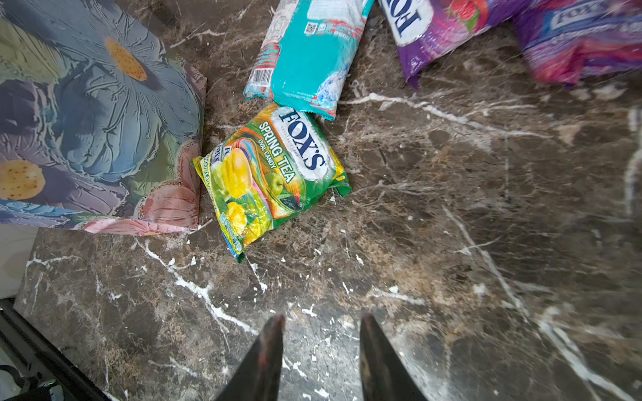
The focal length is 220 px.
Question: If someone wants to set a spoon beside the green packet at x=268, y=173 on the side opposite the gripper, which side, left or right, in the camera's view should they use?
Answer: Left

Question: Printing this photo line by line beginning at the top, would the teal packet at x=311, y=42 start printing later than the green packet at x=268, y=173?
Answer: No

